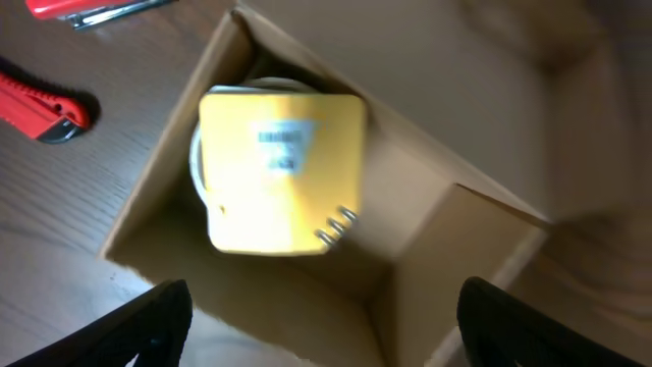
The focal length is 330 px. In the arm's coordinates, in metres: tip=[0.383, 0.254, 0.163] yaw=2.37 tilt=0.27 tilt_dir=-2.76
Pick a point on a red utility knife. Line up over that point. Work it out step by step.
Red utility knife: at (46, 115)
Where the gripper would land: (307, 222)
Gap right in the picture: about -0.171 m
Gap up in the picture: about 0.055 m
Picture right, in the arm's axes = (cos(yaw), sin(yaw)) = (cos(2.37), sin(2.37)) = (-0.717, 0.697)
Picture up, in the arm's axes = (-sin(yaw), cos(yaw)) = (-0.697, -0.717)
Move = gap right * picture right + gap up * picture up = -0.171 * (-0.717, 0.697) + 0.055 * (-0.697, -0.717) = (0.084, -0.159) m
Target = tip + move = (0.383, 0.254) + (0.084, -0.159) = (0.467, 0.095) m
Length of the move = sqrt(0.084^2 + (-0.159)^2) = 0.180 m
Lined up already (within 0.02 m)? 0.180 >= 0.02, so no
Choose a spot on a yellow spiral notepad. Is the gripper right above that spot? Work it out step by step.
Yellow spiral notepad: at (281, 139)
Where the gripper would land: (307, 222)
Gap right in the picture: about -0.012 m
Gap up in the picture: about 0.044 m
Picture right, in the arm's axes = (cos(yaw), sin(yaw)) = (cos(2.37), sin(2.37)) = (-0.717, 0.697)
Picture up, in the arm's axes = (-sin(yaw), cos(yaw)) = (-0.697, -0.717)
Move = gap right * picture right + gap up * picture up = -0.012 * (-0.717, 0.697) + 0.044 * (-0.697, -0.717) = (-0.022, -0.040) m
Target = tip + move = (0.383, 0.254) + (-0.022, -0.040) = (0.361, 0.214) m
Length of the move = sqrt((-0.022)^2 + (-0.040)^2) = 0.046 m
Lined up (within 0.02 m)? 0.046 >= 0.02, so no
